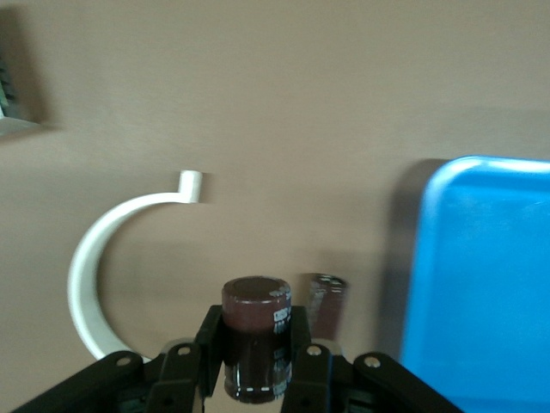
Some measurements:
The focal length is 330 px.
(1) Is it the case that the dark brown capacitor at (253, 305) is closer to the camera than pixel (124, 190)?
Solution: yes
(2) Depth estimate for pixel (272, 104), please. (in m)
Solution: 0.271 m
(3) Give the depth of pixel (313, 55) relative to the camera. (in m)
Solution: 0.267 m
(4) What is the direct line distance between pixel (313, 55) and the dark brown capacitor at (253, 305)? (in m)
Solution: 0.215 m
